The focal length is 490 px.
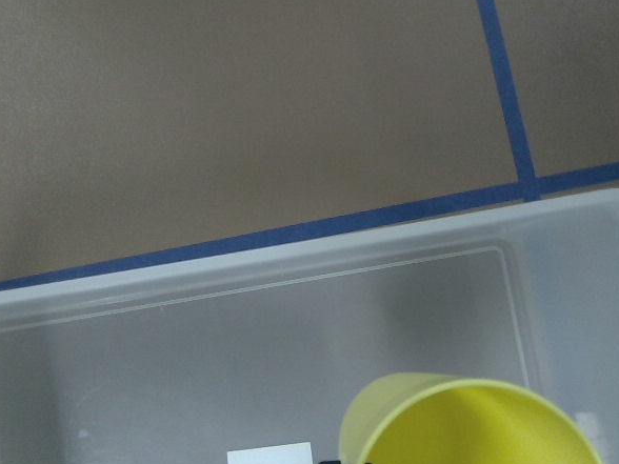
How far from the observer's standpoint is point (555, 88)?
0.278 metres

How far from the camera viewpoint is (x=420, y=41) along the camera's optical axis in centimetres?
27.9

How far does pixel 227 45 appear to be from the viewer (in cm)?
27.7

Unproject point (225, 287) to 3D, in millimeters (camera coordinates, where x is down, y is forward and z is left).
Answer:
(30, 267, 46)

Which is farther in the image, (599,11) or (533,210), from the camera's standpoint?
(599,11)

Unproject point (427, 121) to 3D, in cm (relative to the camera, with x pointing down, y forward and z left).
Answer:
(-6.2, 27.6, -6.7)

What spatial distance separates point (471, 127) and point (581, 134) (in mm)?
63

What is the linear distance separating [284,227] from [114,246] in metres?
0.094

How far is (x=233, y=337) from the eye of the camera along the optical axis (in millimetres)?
266

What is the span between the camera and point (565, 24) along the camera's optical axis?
28.0cm

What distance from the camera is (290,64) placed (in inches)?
10.90

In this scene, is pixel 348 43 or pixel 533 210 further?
pixel 348 43

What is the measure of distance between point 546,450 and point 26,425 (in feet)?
0.833

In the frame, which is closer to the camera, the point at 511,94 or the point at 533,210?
the point at 533,210

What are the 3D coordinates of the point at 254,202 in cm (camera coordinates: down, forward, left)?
(-1.6, 27.2, 3.1)

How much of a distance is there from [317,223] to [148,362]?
11.8 centimetres

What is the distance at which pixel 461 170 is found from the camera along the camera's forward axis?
274mm

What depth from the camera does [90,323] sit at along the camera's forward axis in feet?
0.872

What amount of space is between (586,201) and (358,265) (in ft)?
0.403

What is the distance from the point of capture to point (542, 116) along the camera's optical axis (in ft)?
0.908

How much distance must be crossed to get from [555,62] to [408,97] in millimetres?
87
